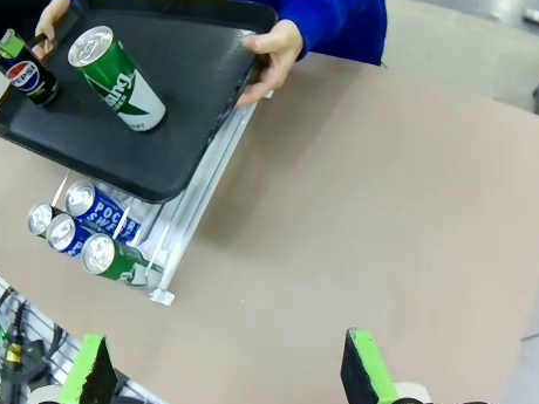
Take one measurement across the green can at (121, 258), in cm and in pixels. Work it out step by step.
Actual span ~ 4.6 cm
Edge pixels: (112, 278), (128, 246)
Span in the image = sqrt((128 - 112)**2 + (278 - 246)**2) = 36 px
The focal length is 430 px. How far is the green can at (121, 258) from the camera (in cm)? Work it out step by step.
Depth = focal length * actual span / span in the image = 430 * 4.6 / 36 = 54.9 cm
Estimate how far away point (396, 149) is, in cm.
57.5
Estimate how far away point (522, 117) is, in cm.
52.1
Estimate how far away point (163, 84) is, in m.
0.534
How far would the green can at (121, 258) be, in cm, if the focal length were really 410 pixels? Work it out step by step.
Depth = focal length * actual span / span in the image = 410 * 4.6 / 36 = 52.4 cm
